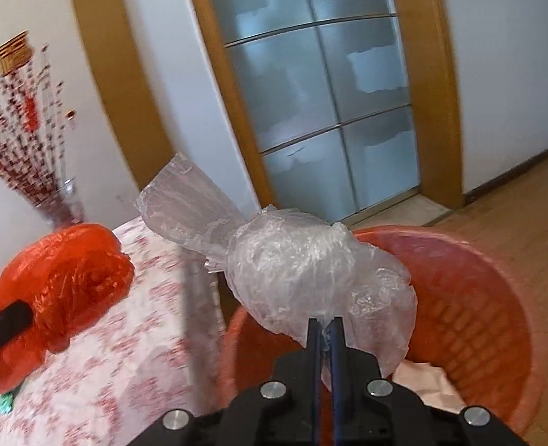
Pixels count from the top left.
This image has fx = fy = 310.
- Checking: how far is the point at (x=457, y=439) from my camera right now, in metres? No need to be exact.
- 0.05m.
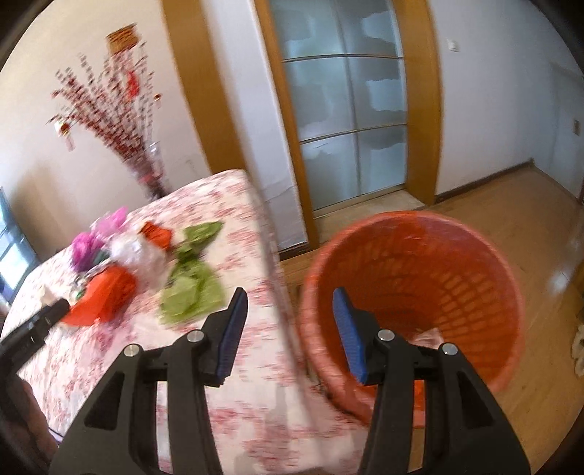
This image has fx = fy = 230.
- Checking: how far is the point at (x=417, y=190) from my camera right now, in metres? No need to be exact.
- 1.54m.
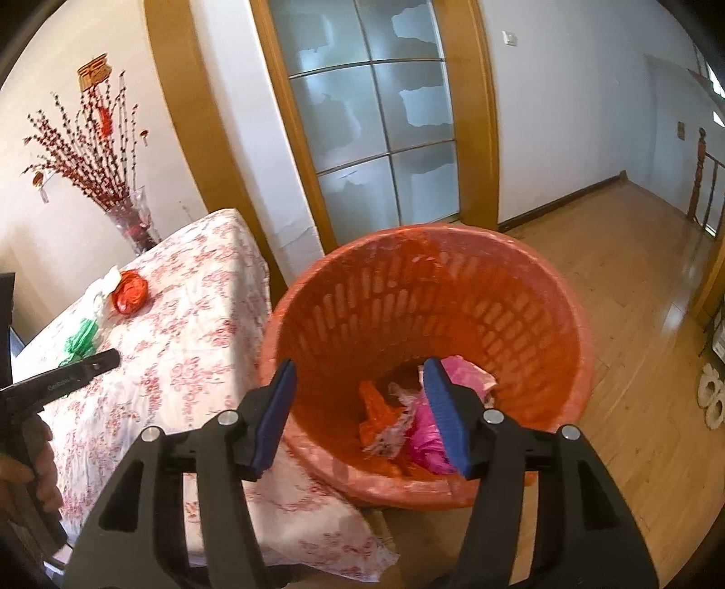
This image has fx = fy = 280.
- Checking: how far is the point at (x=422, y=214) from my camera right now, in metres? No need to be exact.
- 1.66m.
